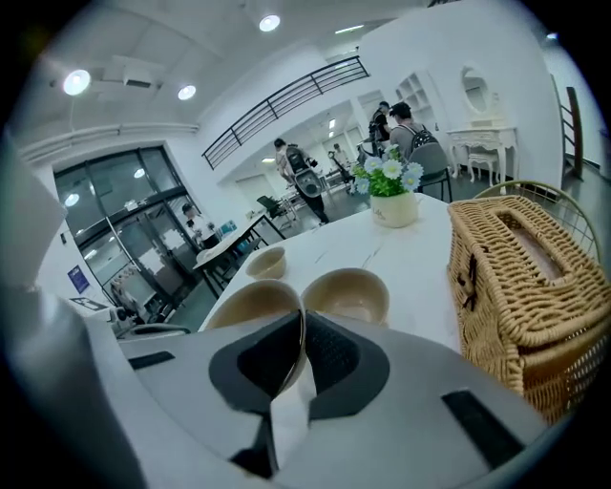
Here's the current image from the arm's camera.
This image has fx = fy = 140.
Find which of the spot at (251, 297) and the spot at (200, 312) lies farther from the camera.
the spot at (200, 312)
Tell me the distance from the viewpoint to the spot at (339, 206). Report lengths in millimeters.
2976 millimetres
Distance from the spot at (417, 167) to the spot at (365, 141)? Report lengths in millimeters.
3712 millimetres
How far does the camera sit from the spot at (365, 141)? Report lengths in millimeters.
2918 millimetres
